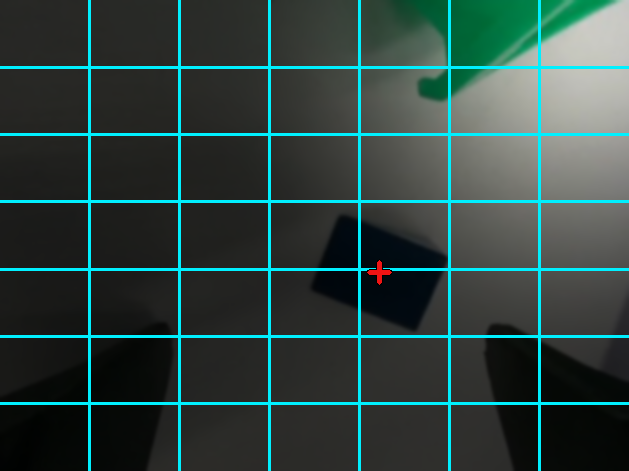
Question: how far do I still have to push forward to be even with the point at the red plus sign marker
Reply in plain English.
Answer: The along-axis distance from the fingertips to the point at the red plus sign marker works out to 32 millimetres.

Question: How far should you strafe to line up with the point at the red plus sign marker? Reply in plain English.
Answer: The lateral move that lines the hand up with the point at the red plus sign marker is 15 millimetres to the right.

